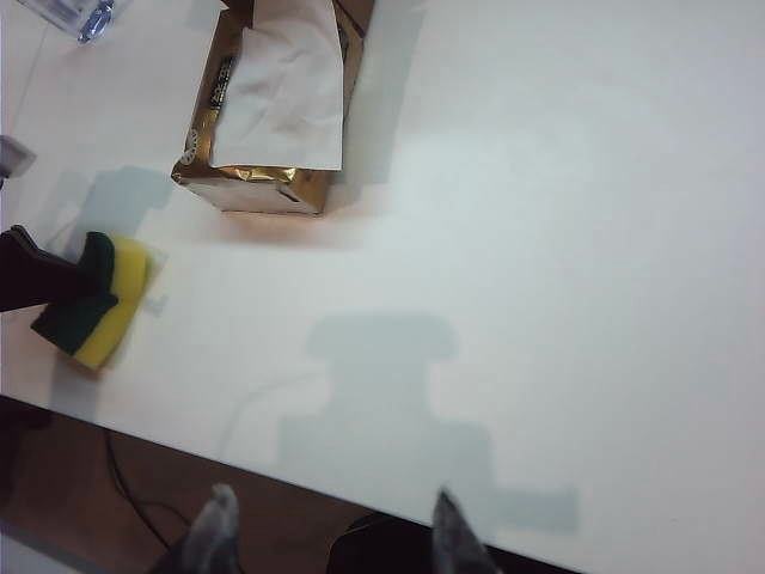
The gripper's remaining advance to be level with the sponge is 288 mm.
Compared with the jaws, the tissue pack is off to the left.
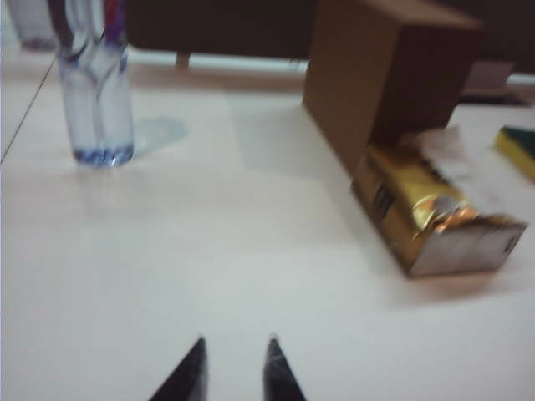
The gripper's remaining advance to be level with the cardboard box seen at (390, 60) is 314 mm.
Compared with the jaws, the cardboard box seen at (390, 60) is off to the right.
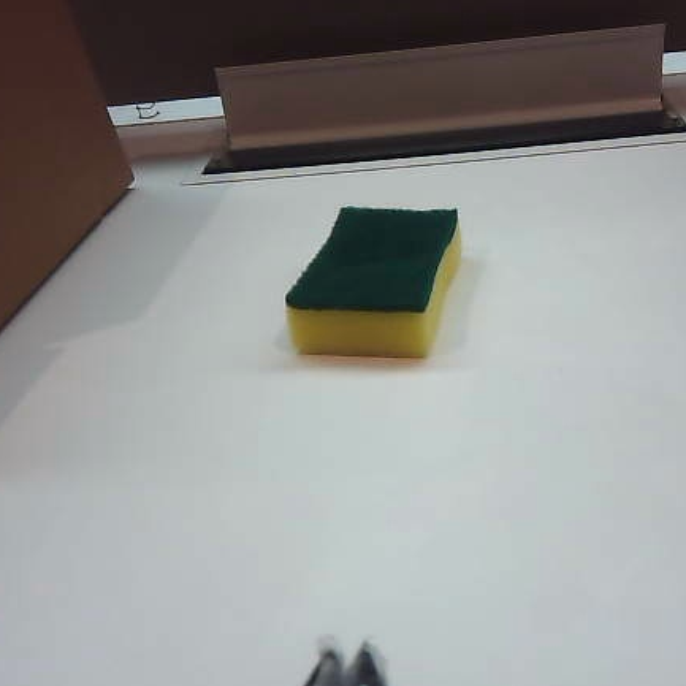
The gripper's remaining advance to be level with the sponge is 254 mm.
